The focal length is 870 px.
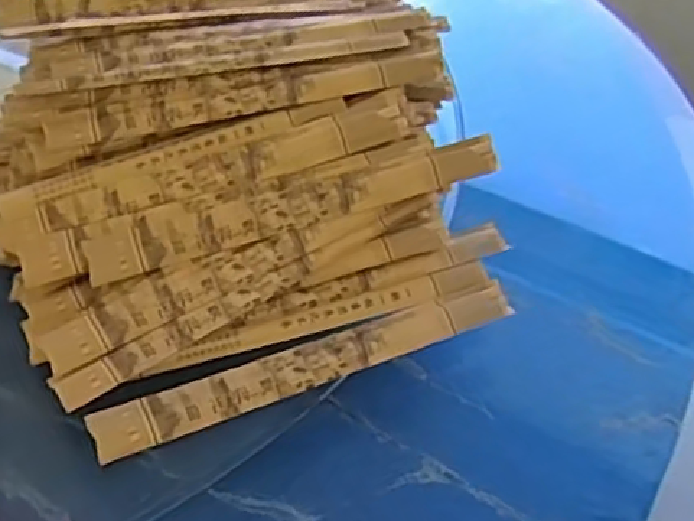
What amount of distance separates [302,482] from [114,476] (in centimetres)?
10.3

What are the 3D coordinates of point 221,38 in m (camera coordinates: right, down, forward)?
(-0.082, -0.144, 0.563)

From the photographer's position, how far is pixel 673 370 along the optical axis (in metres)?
0.562

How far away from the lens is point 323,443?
0.501 m

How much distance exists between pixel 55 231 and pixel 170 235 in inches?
2.59

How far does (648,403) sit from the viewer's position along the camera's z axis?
1.763 ft

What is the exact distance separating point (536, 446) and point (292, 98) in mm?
259

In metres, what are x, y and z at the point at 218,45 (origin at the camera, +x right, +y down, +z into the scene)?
(-0.082, -0.138, 0.556)

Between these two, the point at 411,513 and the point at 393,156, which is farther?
the point at 393,156

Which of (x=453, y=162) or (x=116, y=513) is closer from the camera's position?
(x=116, y=513)

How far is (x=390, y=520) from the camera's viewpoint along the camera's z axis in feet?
1.544

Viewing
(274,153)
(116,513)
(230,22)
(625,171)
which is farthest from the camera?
(625,171)

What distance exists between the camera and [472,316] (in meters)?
0.526

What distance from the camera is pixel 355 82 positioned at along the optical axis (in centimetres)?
55.3

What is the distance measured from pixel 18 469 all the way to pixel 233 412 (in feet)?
0.401

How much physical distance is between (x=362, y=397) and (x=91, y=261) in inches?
7.03

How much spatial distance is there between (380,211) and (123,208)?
15.3 cm

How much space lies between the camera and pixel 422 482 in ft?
1.600

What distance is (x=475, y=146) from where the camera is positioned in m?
0.540

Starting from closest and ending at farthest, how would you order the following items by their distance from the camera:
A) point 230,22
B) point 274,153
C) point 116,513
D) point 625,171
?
1. point 116,513
2. point 274,153
3. point 230,22
4. point 625,171

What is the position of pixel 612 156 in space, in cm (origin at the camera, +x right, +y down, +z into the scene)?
(24.5, -9.6, 80.1)

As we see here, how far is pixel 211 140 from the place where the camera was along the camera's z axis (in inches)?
21.01

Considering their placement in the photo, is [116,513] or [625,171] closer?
[116,513]
